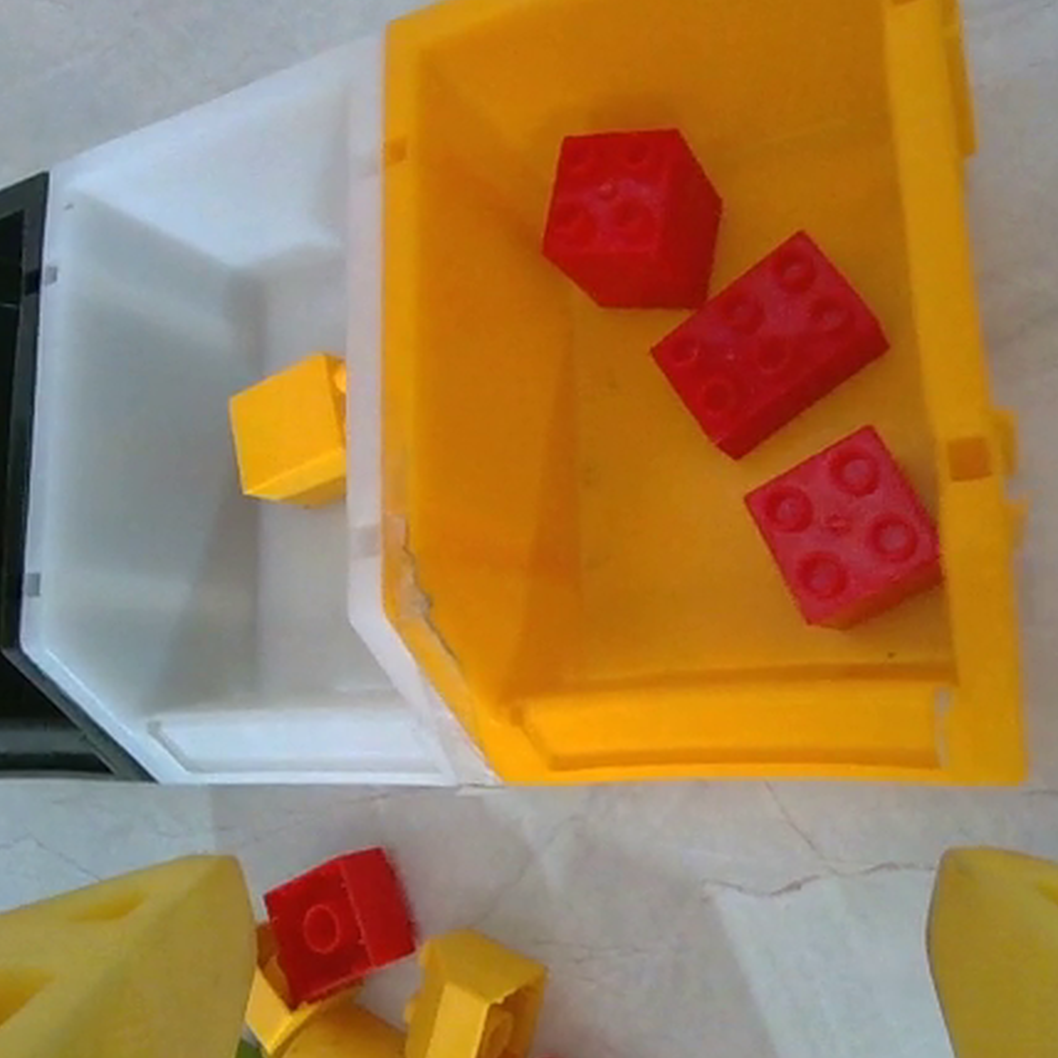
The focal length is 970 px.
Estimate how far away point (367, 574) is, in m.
0.211
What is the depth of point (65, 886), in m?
0.354
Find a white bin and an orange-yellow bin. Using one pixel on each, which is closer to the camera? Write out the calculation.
White bin: at (164, 312), depth ≈ 30.5 cm
Orange-yellow bin: at (461, 436), depth ≈ 22.6 cm
Compare the depths: 22.6 < 30.5
Closer: orange-yellow bin
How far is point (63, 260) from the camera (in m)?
0.275
